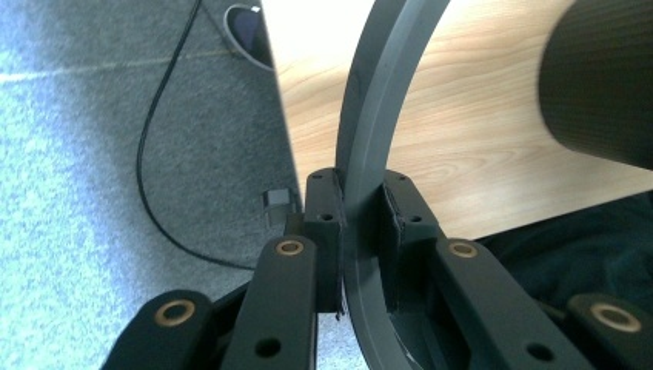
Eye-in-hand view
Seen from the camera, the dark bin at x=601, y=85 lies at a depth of 31 centimeters.
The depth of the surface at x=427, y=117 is 36 centimeters.
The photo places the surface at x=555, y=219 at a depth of 45 centimeters.
